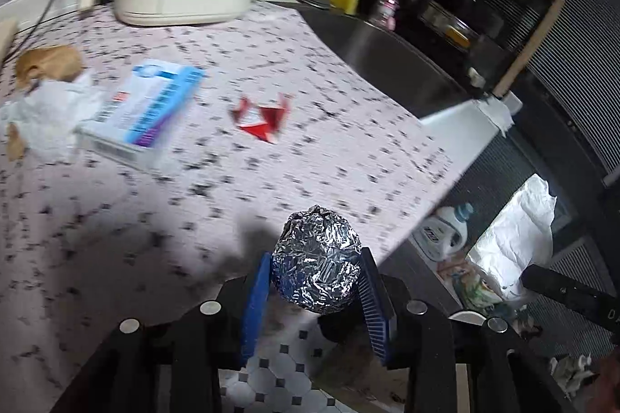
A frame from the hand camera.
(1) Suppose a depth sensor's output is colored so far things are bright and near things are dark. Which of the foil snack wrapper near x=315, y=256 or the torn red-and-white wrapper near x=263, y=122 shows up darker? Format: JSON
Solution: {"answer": "the foil snack wrapper"}
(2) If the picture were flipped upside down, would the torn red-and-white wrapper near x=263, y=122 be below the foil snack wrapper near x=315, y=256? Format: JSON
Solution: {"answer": "yes"}
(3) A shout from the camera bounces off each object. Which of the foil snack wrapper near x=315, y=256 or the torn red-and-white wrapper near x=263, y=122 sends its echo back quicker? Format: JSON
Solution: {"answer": "the foil snack wrapper"}
